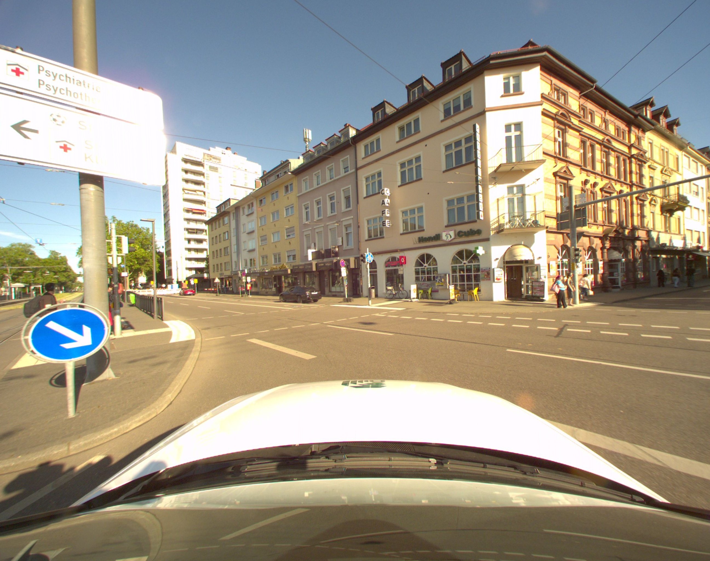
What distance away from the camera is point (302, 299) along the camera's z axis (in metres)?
21.9

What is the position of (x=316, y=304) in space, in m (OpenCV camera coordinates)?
(-3.00, 1.74, 18.51)

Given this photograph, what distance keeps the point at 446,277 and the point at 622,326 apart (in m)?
11.1

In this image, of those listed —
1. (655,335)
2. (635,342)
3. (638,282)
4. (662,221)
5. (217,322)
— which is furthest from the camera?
(662,221)

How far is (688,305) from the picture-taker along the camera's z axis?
37.1 feet

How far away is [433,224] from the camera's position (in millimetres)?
19287

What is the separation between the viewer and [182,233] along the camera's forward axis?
74260 mm

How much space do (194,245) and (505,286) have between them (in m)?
80.9

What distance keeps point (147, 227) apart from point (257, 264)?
6021cm

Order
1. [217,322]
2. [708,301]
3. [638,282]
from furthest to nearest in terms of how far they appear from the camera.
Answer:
[638,282] > [708,301] > [217,322]

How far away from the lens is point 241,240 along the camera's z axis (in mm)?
42866

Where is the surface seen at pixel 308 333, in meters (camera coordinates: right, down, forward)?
(-1.52, 1.57, 7.77)

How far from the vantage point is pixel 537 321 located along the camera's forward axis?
862 centimetres

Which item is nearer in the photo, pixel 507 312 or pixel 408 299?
pixel 507 312

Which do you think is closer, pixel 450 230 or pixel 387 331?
pixel 387 331

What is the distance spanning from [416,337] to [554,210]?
15.7 metres

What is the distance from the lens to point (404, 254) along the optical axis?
21.1 meters

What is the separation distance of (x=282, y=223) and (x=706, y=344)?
34203 millimetres

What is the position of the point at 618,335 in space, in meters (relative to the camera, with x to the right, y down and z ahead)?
(6.17, 1.33, 6.34)

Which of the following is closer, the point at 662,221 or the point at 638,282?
the point at 638,282

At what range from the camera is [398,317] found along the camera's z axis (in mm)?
10566

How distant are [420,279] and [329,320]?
11586 millimetres

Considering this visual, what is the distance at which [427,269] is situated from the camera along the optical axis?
65.7ft
